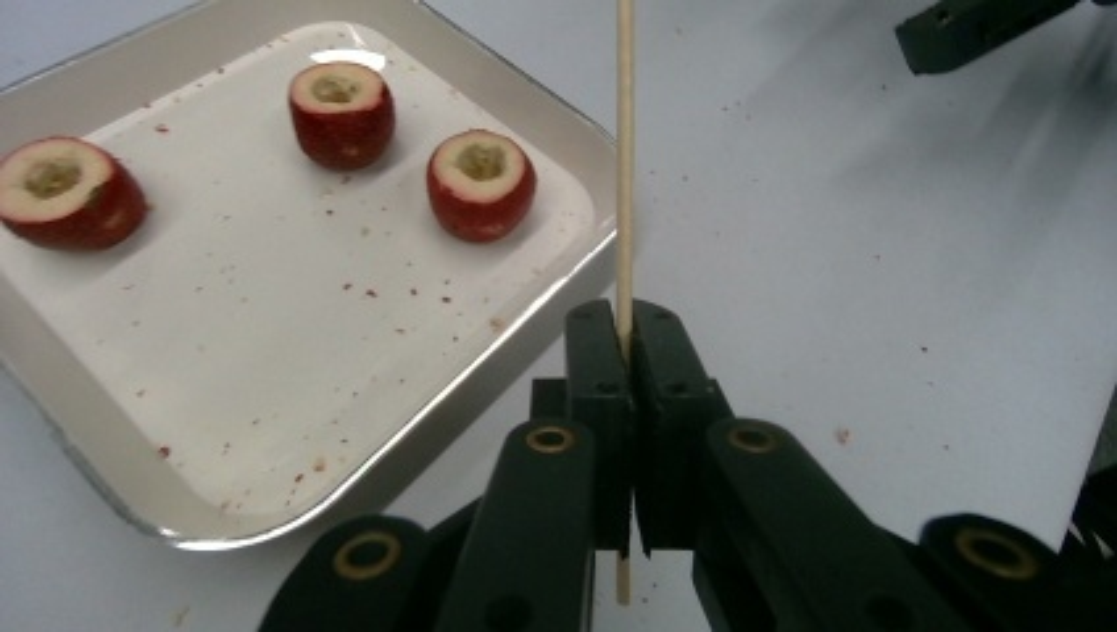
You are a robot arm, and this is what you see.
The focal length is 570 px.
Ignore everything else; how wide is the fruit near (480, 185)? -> ~0.028 m
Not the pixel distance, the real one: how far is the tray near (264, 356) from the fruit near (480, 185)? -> ~0.071 m
